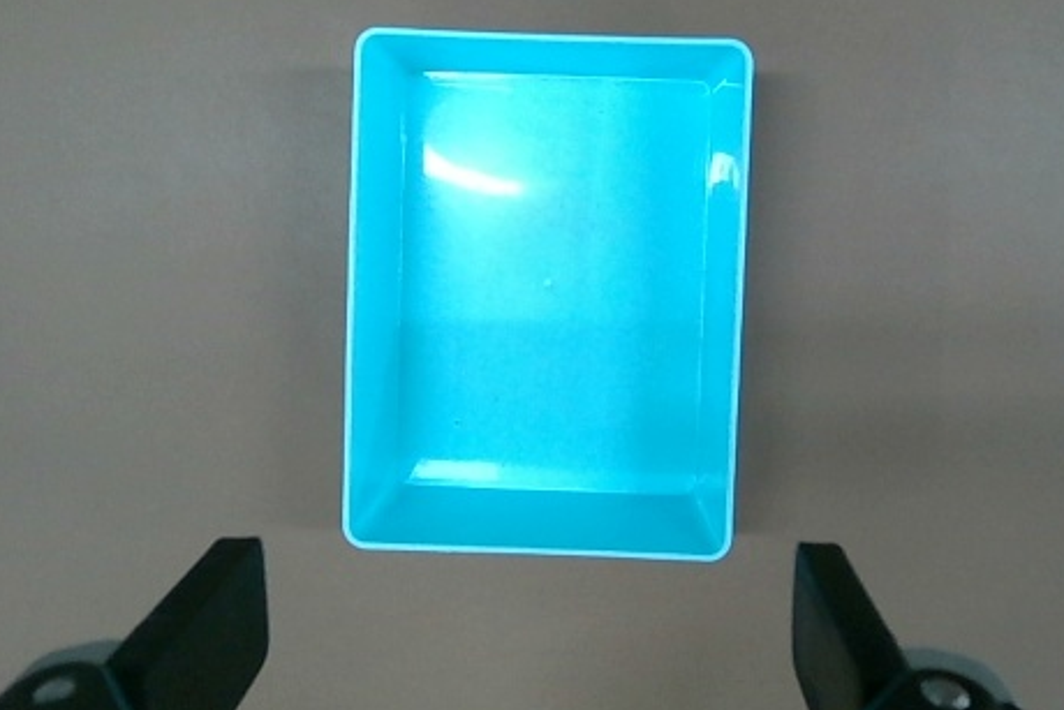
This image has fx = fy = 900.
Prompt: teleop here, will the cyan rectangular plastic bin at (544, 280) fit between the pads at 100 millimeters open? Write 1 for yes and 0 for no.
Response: 0

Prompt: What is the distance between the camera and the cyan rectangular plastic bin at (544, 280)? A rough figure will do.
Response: 647 millimeters.

